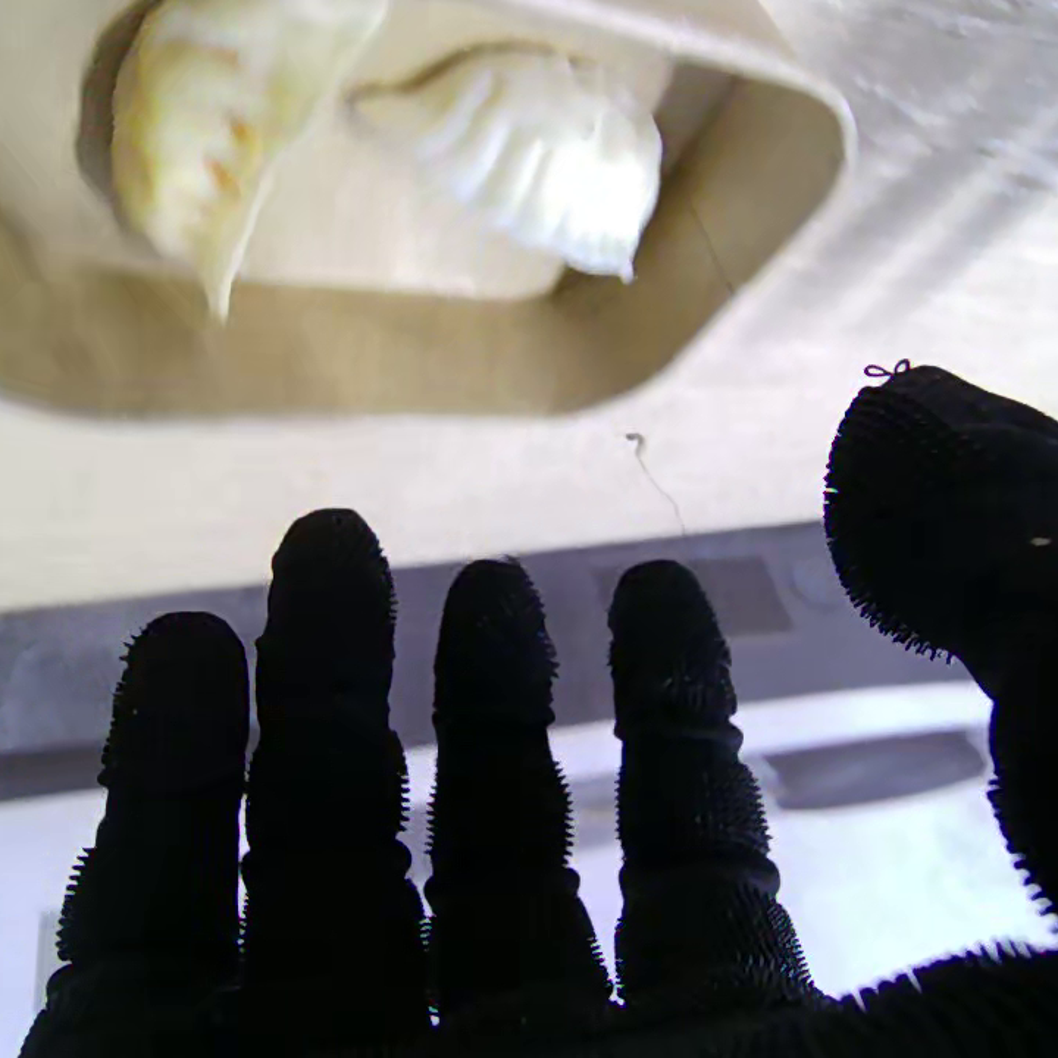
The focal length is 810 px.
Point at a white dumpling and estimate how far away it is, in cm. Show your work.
Location: (525, 130)
Edges: (473, 211), (575, 58)
Size in pixels = √((575 - 473)² + (211 - 58)²) = 184 px
Real size ≈ 3.8 cm
Distance = focal length · real size / size in pixels = 810 · 3.8 / 184 = 16.7 cm
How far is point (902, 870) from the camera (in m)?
0.44
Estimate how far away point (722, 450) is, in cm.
39.6
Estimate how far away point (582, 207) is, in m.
0.18
